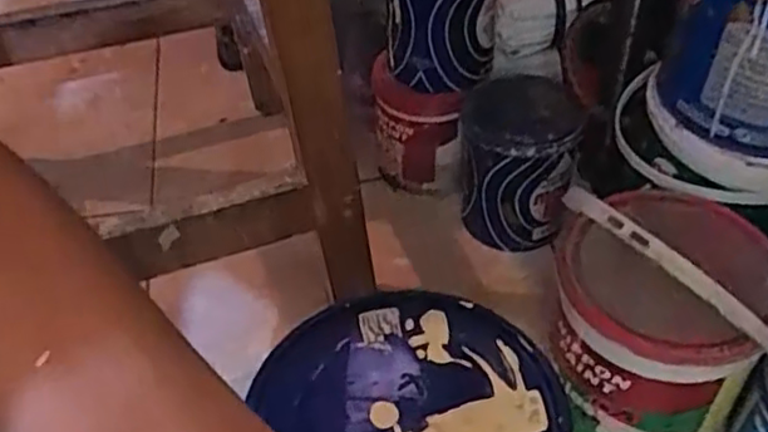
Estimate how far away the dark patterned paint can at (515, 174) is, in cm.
74.8
